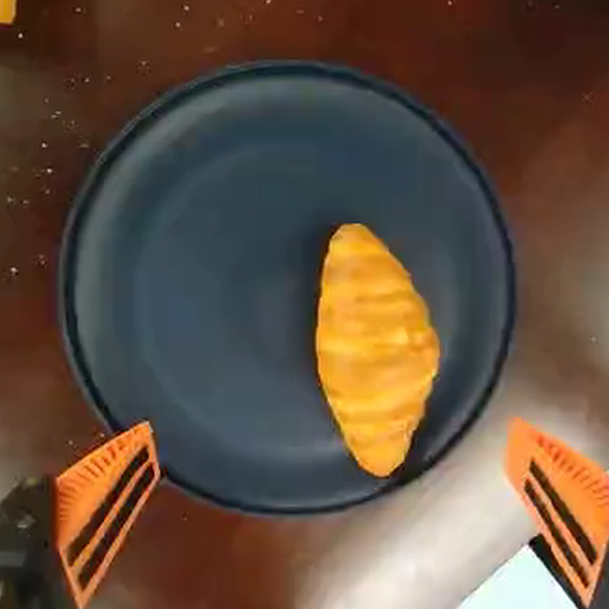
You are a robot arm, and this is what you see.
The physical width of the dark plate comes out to 256 millimeters.
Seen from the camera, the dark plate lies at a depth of 254 millimeters.
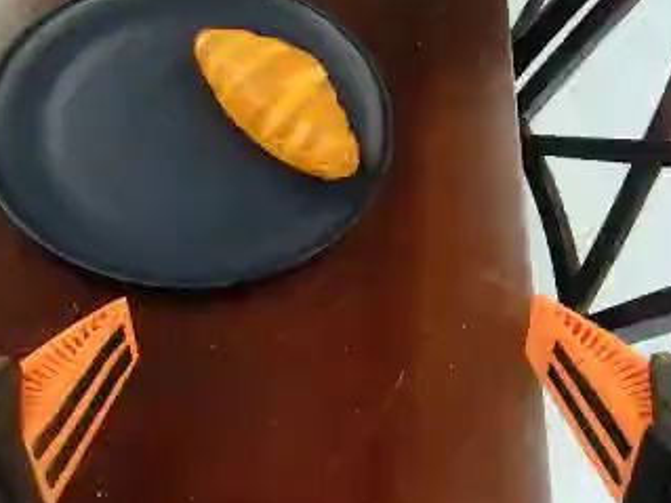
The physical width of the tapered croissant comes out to 66 millimeters.
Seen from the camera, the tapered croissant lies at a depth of 306 millimeters.
